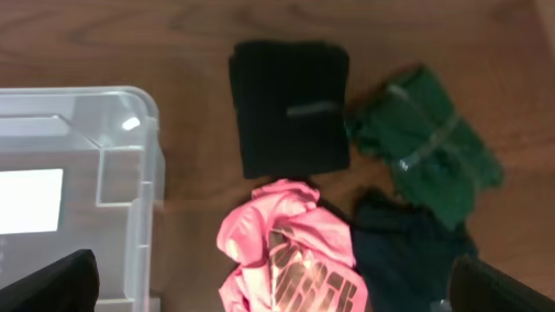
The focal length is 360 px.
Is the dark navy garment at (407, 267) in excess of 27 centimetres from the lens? Yes.
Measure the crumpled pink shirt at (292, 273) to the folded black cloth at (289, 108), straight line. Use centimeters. 18.5 centimetres.
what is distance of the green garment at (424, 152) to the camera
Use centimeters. 41.5 centimetres.
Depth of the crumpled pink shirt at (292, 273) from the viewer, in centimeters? 36.8 centimetres.
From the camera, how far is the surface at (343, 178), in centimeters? 44.5 centimetres.
